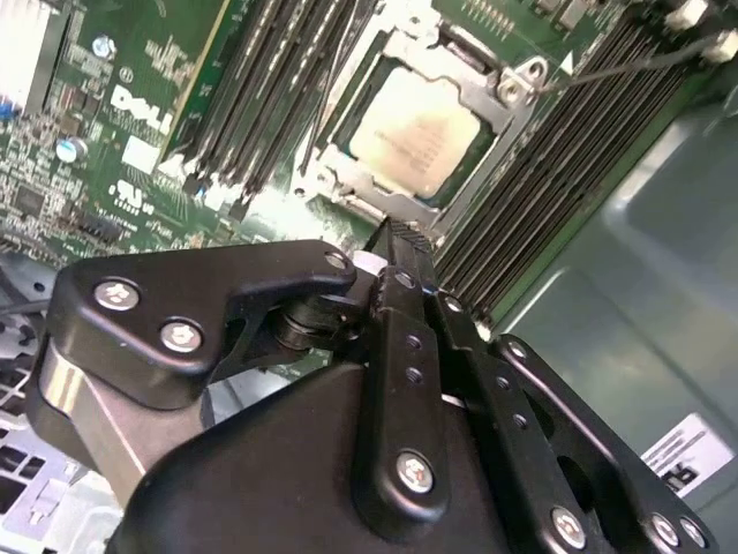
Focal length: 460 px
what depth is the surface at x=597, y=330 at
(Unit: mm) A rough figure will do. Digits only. 179
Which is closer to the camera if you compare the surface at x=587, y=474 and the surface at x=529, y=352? surface at x=587, y=474
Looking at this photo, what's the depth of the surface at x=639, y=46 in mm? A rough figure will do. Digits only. 178
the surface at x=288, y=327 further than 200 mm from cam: No.
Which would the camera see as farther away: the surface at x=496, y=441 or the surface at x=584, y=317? surface at x=584, y=317
